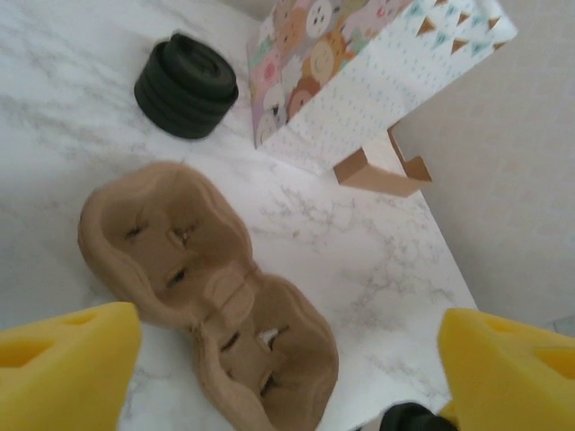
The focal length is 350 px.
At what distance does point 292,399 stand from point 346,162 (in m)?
0.344

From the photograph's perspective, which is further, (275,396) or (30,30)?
(30,30)

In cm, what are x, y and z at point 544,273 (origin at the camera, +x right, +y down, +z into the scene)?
(47.1, 10.9, 63.7)

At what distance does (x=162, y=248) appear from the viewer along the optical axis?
268mm

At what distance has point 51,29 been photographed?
31.4cm

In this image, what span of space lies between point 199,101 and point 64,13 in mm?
160

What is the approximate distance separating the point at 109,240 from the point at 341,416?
0.863ft

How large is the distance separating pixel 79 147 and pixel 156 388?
7.63 inches

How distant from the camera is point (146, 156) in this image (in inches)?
12.57

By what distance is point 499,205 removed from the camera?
2.261ft

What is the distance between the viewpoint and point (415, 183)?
1.948 feet

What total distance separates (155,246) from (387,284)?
0.333 metres

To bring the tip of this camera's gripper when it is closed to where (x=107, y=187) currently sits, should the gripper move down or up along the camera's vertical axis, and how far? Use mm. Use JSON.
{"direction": "up", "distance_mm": 46}

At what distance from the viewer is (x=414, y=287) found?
0.529 meters

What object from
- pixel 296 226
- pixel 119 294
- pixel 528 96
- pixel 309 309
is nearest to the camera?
pixel 119 294

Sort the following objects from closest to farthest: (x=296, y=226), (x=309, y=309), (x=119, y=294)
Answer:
(x=119, y=294)
(x=309, y=309)
(x=296, y=226)

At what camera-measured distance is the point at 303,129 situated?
403 millimetres

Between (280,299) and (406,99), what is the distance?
0.255 metres

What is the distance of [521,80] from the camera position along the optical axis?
2.178 ft

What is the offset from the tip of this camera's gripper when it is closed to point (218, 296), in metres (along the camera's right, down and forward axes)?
(-0.046, 0.026, 0.140)

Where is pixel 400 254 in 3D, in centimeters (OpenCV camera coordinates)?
(17.7, 6.3, 54.6)

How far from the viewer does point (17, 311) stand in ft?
0.682

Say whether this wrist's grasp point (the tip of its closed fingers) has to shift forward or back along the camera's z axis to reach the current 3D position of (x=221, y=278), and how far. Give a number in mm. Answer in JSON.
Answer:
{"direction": "forward", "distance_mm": 147}

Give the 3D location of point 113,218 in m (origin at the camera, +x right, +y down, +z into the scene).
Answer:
(-0.112, 0.003, 0.227)

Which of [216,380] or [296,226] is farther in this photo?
[296,226]

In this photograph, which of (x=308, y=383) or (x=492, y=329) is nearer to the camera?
(x=492, y=329)

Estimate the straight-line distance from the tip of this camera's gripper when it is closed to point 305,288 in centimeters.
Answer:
28.6
